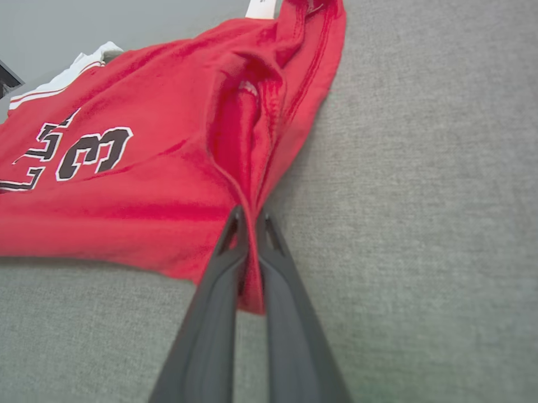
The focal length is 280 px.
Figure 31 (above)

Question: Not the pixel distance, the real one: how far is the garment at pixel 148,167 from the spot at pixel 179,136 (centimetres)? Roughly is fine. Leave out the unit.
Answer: 3

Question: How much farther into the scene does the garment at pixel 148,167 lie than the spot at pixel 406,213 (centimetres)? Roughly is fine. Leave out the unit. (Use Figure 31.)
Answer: 4

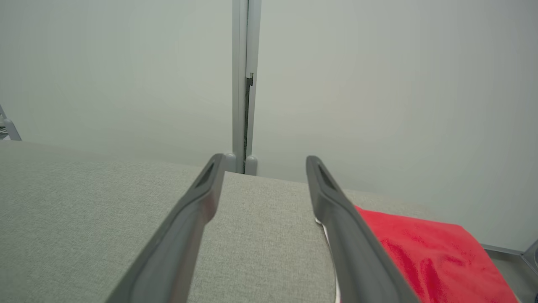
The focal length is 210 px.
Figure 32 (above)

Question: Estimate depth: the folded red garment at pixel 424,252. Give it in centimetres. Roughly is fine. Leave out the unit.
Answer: 21

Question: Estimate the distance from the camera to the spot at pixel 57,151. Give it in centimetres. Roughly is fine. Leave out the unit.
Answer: 41

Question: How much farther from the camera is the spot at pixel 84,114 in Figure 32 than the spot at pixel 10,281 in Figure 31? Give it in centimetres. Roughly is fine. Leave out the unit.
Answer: 53

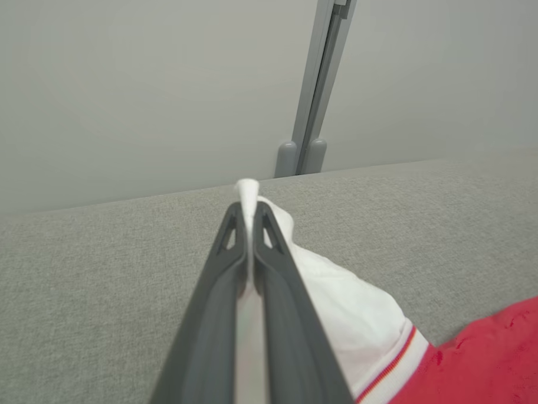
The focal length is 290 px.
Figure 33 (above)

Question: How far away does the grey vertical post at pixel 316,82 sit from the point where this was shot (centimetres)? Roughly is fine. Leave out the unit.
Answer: 50

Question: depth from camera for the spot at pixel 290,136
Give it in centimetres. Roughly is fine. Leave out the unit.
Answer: 56

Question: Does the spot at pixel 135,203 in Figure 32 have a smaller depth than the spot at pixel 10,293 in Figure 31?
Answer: no

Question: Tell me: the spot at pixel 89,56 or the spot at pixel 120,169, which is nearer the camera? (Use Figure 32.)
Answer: spot at pixel 120,169

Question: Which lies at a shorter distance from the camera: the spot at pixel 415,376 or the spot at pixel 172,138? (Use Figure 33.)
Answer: spot at pixel 415,376

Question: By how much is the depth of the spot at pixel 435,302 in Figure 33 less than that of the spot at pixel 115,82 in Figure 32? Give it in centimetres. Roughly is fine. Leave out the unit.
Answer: 41

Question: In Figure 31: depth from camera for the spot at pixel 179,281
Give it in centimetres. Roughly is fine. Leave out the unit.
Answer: 13

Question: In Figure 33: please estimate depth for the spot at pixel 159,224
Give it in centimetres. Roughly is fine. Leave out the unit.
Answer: 24

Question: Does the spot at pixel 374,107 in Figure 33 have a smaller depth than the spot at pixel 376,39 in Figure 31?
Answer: no

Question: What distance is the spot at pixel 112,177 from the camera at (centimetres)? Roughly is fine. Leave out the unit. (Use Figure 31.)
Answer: 16

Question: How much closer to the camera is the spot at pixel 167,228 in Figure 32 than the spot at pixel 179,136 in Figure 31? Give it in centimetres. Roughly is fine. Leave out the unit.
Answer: 11

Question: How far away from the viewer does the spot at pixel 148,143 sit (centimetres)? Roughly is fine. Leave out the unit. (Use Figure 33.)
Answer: 50

